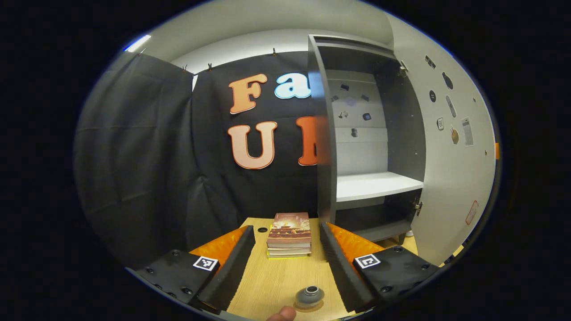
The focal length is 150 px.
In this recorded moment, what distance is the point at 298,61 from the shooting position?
802 mm

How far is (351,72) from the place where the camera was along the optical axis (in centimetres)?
58.8

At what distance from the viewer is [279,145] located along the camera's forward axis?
0.868 metres

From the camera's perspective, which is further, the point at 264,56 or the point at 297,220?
the point at 264,56

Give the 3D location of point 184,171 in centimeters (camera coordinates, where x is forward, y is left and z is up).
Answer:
(79.6, 66.9, -6.8)

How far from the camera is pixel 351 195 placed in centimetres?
36.4

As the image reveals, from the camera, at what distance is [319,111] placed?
1.486 feet

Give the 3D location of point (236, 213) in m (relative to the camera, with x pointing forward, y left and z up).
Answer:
(1.006, 0.373, -0.455)

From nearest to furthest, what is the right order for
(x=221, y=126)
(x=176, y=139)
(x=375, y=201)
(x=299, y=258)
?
(x=299, y=258)
(x=375, y=201)
(x=176, y=139)
(x=221, y=126)

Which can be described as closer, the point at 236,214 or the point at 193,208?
the point at 193,208

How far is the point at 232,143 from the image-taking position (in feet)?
3.038

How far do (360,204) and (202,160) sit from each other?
103.7 cm

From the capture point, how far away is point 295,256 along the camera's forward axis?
48.4cm

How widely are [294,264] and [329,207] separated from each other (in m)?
0.358

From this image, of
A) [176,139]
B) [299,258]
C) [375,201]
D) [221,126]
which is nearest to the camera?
[299,258]

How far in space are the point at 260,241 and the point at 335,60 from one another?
3.619 feet

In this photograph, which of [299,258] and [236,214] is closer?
[299,258]

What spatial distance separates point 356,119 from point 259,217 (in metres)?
0.943

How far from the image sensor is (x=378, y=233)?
0.382 m

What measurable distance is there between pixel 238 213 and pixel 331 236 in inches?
40.16

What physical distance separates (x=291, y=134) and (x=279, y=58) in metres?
0.736

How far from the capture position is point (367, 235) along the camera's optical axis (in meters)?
0.391

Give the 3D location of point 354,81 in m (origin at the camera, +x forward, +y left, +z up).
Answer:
(0.595, -0.391, 0.505)
